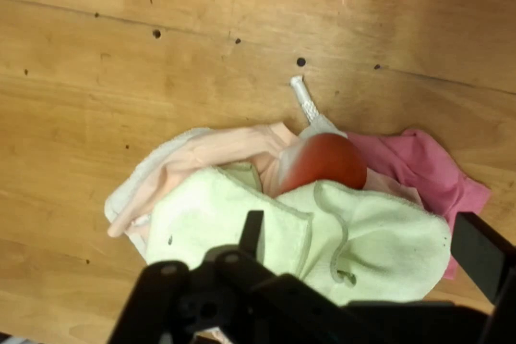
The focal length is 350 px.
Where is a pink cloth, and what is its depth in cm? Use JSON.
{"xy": [405, 156], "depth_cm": 36.6}
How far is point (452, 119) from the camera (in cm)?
36.0
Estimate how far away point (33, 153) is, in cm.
43.9
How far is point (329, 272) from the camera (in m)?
0.29
